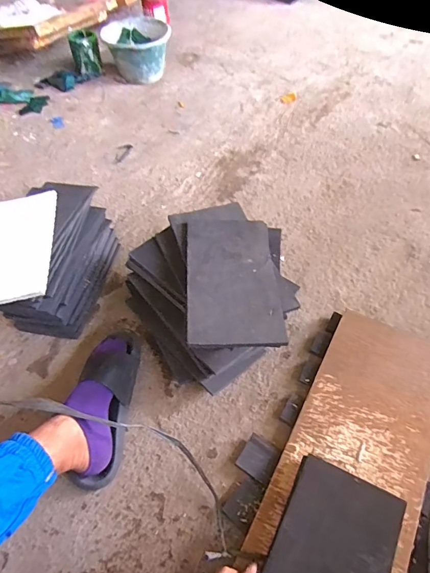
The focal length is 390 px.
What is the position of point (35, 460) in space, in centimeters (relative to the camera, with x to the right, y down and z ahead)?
(-25.7, 24.9, 55.0)

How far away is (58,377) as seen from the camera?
78.4 cm

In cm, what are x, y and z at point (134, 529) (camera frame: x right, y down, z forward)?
(-13.0, 39.3, 62.2)

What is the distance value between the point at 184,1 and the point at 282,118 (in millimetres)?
958

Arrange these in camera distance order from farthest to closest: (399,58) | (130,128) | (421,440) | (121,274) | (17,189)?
(399,58) > (130,128) > (17,189) > (121,274) > (421,440)

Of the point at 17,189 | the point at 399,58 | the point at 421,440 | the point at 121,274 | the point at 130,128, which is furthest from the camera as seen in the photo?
the point at 399,58

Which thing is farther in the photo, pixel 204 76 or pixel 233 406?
pixel 204 76

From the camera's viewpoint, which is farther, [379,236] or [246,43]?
[246,43]

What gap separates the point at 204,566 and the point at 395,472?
1.123ft

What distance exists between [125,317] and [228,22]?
4.811 feet

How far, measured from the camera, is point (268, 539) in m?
0.58

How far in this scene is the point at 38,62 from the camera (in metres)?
1.47

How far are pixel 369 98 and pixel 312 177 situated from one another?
0.48m

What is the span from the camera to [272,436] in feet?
2.29

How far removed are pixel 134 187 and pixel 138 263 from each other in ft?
1.25

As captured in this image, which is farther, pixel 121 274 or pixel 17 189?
pixel 17 189

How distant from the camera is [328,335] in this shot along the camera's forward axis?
82.3 cm

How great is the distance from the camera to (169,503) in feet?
2.10

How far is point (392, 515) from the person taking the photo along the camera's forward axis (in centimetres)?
57.1

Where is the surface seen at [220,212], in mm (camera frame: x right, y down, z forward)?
(12, -157, 812)

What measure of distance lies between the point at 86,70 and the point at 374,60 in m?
1.09

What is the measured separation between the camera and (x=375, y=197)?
1050mm

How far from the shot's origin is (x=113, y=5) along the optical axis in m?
1.36
